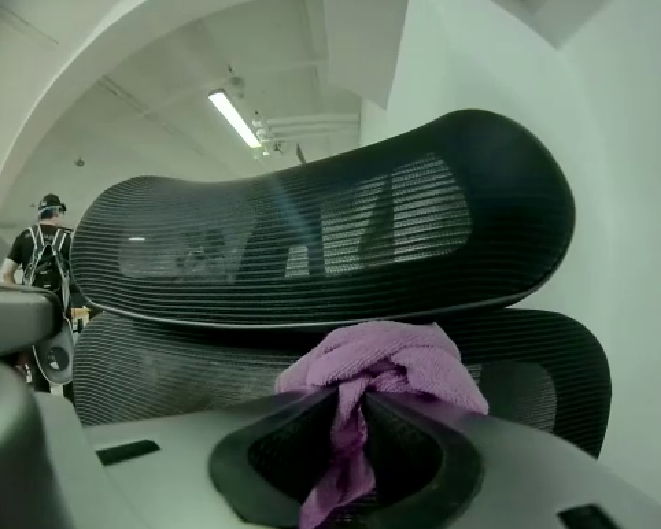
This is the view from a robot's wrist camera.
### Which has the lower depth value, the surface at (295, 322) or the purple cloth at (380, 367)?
purple cloth at (380, 367)

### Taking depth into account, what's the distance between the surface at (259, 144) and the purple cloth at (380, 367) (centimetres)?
347.4

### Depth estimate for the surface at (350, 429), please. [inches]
3.4

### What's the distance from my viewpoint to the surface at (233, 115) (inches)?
86.0

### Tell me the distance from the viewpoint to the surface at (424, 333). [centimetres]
9.6

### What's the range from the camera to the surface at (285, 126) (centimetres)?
252.8

